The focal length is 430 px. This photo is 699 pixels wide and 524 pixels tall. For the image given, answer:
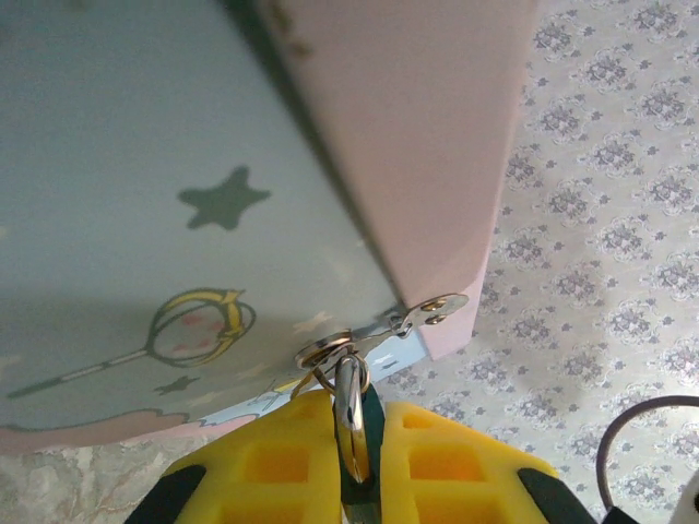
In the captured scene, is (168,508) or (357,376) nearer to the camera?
(168,508)

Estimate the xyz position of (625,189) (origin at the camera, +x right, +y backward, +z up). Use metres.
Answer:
(0.372, -0.584, 0.101)

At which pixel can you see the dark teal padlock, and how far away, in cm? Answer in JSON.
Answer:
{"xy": [374, 424], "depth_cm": 7.5}

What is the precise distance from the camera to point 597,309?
1.957ft

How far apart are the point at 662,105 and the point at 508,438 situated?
510 millimetres

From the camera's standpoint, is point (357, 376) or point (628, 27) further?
point (628, 27)

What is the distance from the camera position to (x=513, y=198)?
61.3cm

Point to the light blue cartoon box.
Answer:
(164,131)

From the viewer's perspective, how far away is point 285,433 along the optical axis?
73 millimetres

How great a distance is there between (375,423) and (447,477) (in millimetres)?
15

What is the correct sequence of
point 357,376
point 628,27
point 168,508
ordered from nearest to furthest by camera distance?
point 168,508, point 357,376, point 628,27

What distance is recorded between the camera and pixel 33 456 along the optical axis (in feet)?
0.373

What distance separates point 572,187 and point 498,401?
0.325 m

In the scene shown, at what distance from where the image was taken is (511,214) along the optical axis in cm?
61.5

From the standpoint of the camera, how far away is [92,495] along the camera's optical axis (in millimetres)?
130

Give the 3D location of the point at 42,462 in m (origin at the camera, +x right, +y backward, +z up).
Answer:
(-0.086, -0.116, -0.055)

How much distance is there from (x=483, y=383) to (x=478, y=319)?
9.6 centimetres

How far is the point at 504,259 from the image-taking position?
2.031 feet

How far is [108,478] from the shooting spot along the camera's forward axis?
137 mm
